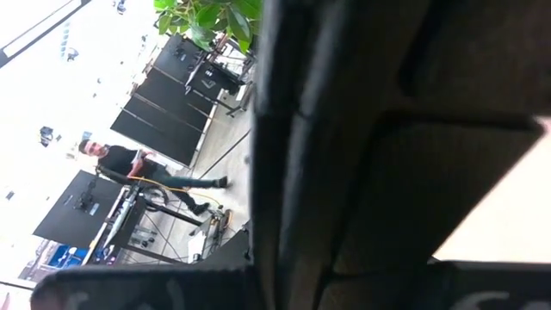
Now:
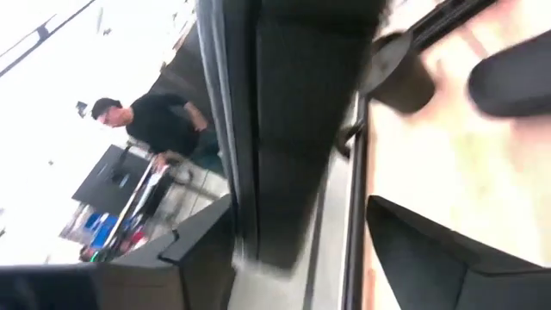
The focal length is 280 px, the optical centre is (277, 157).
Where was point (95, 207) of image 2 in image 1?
[61, 241]
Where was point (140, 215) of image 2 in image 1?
[112, 246]
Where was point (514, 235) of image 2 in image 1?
[472, 238]
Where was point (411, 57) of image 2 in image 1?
hidden
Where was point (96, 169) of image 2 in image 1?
[63, 198]
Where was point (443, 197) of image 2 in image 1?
hidden
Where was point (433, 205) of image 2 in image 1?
hidden
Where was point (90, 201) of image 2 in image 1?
[54, 236]
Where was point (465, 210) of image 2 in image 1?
hidden
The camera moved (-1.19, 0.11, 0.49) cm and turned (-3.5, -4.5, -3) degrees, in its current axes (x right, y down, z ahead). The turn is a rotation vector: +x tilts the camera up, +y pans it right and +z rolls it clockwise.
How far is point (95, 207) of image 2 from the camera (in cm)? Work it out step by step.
Same point in image 1: (61, 241)
Lens distortion: small
Corrected for the turn = (61, 241) rotated by (3.5, 4.5, 3) degrees = (94, 209)
Disparity in y = 209 − 207 = 2 px, too small to triangulate
Depth ≈ 255.9 cm
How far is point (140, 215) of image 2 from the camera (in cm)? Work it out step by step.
Same point in image 1: (112, 246)
Lens distortion: small
Corrected for the turn = (112, 246) rotated by (3.5, 4.5, 3) degrees = (139, 217)
Disparity in y = 217 − 215 = 2 px, too small to triangulate
Depth ≈ 282.3 cm
